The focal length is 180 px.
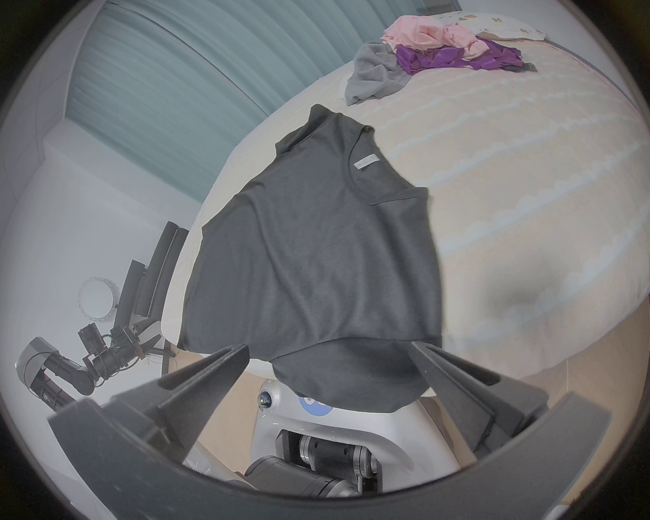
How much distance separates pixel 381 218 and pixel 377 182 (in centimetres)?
5.3

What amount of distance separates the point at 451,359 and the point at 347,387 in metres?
0.10

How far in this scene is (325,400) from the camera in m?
0.15

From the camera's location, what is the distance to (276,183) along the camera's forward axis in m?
0.35

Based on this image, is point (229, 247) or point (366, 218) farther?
point (229, 247)

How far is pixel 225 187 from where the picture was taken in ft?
2.26

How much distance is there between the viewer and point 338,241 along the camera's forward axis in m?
0.20

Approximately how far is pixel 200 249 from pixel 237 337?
434mm

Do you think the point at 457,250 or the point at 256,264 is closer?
the point at 457,250

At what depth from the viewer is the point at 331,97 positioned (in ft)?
1.48

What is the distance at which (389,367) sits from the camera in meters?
0.12

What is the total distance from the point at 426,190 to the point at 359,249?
0.310 feet

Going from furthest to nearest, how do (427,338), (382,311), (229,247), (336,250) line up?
1. (229,247)
2. (336,250)
3. (382,311)
4. (427,338)

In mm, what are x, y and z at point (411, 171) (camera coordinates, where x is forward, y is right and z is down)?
(182, 102, -104)

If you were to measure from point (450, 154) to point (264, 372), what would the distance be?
1.168 feet

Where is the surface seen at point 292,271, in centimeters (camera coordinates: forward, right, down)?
(22.0, -4.2, 1.5)

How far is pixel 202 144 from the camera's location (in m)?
1.43

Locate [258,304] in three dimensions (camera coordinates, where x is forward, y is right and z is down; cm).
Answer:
(23.2, -9.4, 6.3)

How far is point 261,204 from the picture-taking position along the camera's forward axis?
352 mm

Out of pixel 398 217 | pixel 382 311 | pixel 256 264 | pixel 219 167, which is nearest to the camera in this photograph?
pixel 382 311

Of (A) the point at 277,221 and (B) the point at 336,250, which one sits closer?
(B) the point at 336,250

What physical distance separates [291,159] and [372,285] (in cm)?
34.3

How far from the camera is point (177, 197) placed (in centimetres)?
189.8
